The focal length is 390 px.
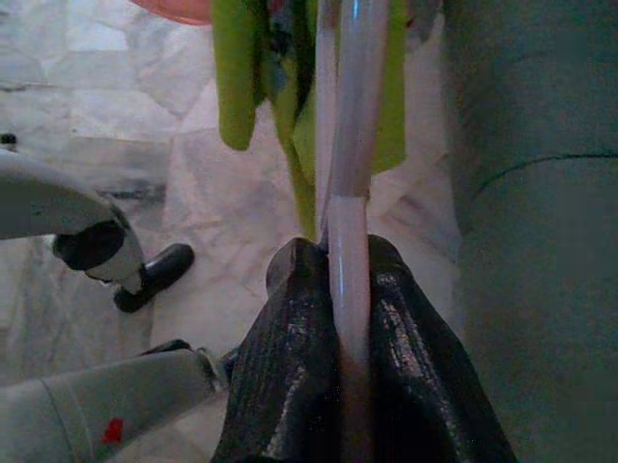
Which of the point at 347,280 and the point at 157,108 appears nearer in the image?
the point at 347,280

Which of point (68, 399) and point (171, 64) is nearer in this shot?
point (68, 399)

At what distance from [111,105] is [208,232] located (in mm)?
432

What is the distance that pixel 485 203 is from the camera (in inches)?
20.35

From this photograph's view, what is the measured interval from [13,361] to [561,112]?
105.7cm

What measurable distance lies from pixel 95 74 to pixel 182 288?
0.622 metres

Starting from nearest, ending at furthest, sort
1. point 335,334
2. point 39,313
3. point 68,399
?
point 335,334
point 68,399
point 39,313

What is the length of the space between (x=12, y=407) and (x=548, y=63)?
648mm

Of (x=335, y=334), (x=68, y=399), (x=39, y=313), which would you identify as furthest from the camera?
(x=39, y=313)

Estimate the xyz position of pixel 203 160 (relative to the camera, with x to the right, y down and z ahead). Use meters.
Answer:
(-0.247, -0.154, 0.898)

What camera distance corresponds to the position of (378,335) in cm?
6.3

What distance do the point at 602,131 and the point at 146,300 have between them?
0.793m

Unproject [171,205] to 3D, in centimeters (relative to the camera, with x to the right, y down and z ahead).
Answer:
(-31.1, -4.7, 86.9)

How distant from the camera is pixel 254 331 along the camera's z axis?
67 mm

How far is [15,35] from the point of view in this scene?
102.7cm

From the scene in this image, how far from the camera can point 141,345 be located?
783 mm

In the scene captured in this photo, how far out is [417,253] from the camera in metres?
0.819

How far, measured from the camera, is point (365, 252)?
0.069 m

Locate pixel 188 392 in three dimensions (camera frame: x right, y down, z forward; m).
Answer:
(-0.133, 0.183, 0.424)

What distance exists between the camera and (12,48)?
1.014m

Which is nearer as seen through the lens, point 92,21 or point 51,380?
point 51,380

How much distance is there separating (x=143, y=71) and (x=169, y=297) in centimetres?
59.0

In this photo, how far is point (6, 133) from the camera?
91.8 cm
